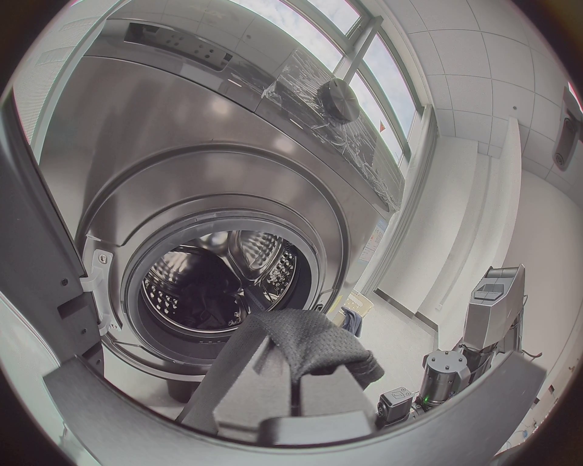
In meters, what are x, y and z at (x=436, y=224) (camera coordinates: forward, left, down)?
(1.747, -2.074, -0.124)

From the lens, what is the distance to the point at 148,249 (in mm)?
126

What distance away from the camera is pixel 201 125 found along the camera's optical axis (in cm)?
11.0

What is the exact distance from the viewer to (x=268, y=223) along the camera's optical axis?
0.612 feet

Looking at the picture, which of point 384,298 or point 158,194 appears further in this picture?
point 384,298

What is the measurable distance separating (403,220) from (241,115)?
2224mm

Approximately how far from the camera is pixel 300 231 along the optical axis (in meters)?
0.222

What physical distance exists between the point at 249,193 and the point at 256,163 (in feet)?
0.109

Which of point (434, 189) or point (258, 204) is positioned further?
point (434, 189)

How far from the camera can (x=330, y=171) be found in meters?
0.198

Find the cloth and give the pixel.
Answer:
[309,340]

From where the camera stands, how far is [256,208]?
17.8cm

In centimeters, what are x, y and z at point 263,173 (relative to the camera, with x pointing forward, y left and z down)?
(16.6, 3.1, -6.5)

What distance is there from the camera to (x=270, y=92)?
12.0cm

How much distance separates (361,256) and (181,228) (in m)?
0.337

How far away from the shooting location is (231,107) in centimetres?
11.4

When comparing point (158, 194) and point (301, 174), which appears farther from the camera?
point (301, 174)

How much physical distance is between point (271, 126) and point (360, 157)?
5.44 inches
